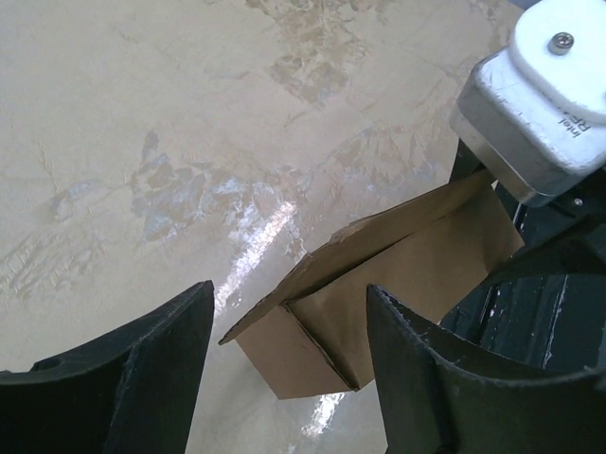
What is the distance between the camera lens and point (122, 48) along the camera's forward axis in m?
0.397

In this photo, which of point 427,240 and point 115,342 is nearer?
point 115,342

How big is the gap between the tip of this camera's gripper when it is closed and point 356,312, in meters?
0.033

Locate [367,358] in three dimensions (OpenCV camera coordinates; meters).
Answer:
(0.025, 0.055, 0.158)

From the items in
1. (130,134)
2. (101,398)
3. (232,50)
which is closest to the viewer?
(101,398)

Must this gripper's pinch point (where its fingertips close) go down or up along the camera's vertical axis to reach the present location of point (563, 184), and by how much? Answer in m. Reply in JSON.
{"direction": "up", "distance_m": 0.036}

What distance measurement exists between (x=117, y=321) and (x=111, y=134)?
18.1 centimetres

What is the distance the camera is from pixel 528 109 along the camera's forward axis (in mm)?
94

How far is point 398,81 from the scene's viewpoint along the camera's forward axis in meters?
0.459

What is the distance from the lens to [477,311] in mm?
359

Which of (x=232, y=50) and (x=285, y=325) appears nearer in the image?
(x=285, y=325)

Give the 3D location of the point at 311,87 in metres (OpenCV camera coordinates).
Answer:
(0.002, -0.165, 0.427)

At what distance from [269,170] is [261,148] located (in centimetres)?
2.8

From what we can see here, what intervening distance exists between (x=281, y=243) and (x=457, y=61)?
364 mm

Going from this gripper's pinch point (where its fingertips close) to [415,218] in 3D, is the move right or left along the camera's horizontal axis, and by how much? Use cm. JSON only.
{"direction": "right", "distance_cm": 6.1}

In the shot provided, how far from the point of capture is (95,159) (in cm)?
34.2

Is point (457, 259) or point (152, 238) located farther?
point (152, 238)

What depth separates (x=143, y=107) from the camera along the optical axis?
0.374 meters

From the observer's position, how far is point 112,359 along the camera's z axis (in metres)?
0.074

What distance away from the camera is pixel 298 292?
158 millimetres

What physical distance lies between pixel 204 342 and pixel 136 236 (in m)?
0.223

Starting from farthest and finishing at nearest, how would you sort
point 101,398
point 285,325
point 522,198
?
point 285,325
point 522,198
point 101,398

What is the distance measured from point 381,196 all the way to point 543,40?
0.965 feet

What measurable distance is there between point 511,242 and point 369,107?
9.82 inches

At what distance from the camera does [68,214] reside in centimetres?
31.8

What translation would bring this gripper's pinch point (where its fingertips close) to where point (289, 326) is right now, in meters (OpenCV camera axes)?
(-0.001, 0.020, 0.019)

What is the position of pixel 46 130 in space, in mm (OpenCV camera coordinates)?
(-247, -93, 344)
